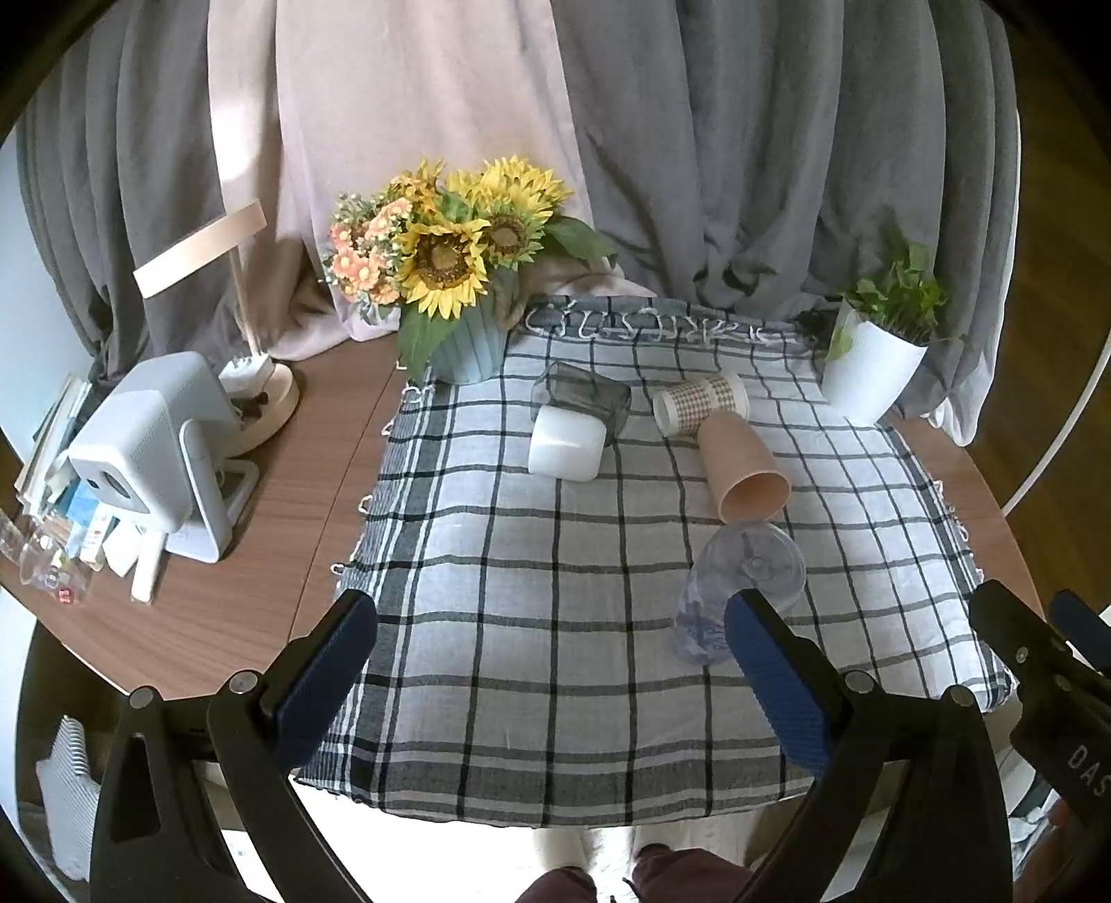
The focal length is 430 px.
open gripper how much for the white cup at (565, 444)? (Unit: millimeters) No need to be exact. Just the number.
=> 64
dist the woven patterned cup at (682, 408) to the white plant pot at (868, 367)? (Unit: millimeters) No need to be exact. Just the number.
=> 281
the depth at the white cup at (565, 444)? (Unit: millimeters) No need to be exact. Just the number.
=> 381
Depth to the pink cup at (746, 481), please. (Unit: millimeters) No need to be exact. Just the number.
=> 392
